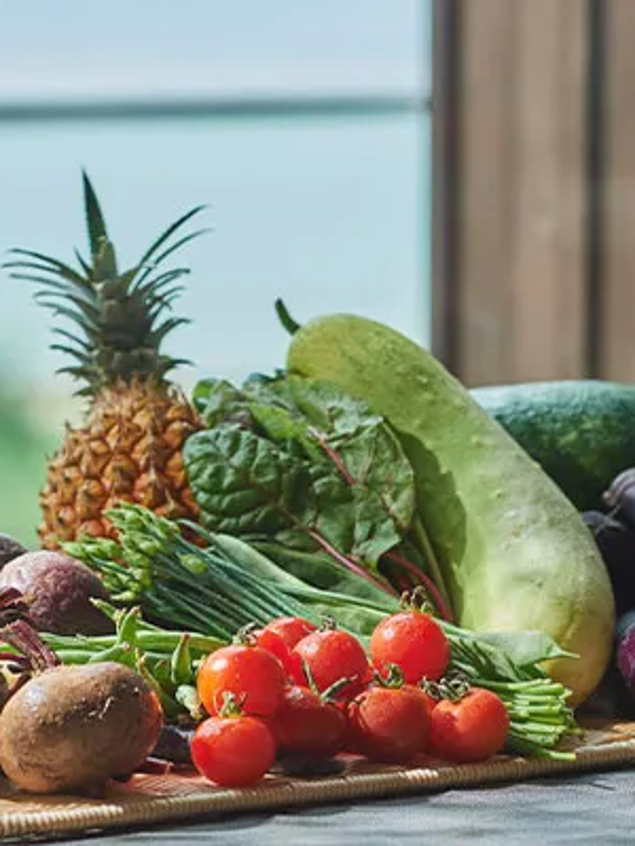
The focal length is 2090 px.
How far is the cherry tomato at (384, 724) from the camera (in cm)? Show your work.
Edge pixels: (349, 724), (431, 724)
True size ≈ 7.5 cm
Size in the image = 431 − 349 = 82 px
Depth = focal length × true size / size in the image = 2090 × 7.5 / 82 = 191.2 cm
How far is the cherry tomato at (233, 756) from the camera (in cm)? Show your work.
Edge pixels: (190, 752), (276, 752)
True size ≈ 7.4 cm
Size in the image = 276 − 190 = 86 px
Depth = focal length × true size / size in the image = 2090 × 7.4 / 86 = 179.8 cm
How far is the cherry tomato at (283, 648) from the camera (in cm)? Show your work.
Edge pixels: (294, 617), (294, 683)
True size ≈ 6.2 cm
Size in the image = 683 − 617 = 66 px
Depth = focal length × true size / size in the image = 2090 × 6.2 / 66 = 196.3 cm
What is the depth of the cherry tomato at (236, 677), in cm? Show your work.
Edge pixels: (196, 681), (286, 681)
True size ≈ 7.9 cm
Size in the image = 286 − 196 = 90 px
Depth = focal length × true size / size in the image = 2090 × 7.9 / 90 = 183.5 cm
